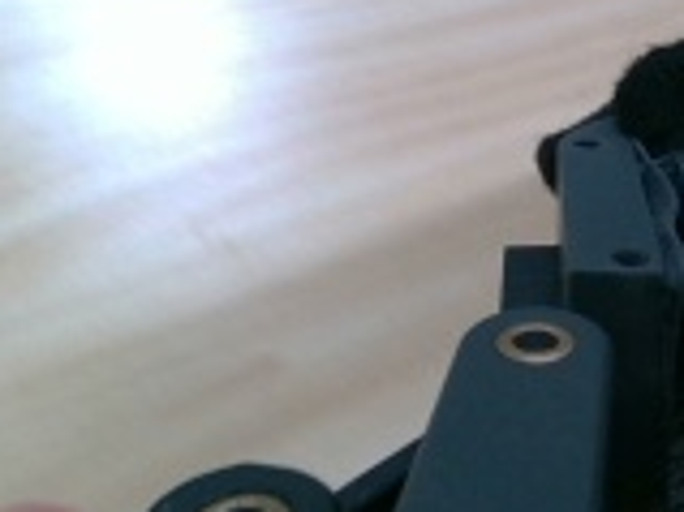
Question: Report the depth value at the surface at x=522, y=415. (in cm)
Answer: Looks like 6.5 centimeters.

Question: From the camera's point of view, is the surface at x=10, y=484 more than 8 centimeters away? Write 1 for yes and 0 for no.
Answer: 1

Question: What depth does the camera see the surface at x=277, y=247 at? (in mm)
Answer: 254 millimeters.

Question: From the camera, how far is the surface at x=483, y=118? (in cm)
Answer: Around 28.9 centimeters.

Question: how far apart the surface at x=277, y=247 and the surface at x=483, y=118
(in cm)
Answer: 8.0 centimeters

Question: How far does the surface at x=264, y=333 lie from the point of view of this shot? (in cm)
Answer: 23.5 centimeters from the camera.

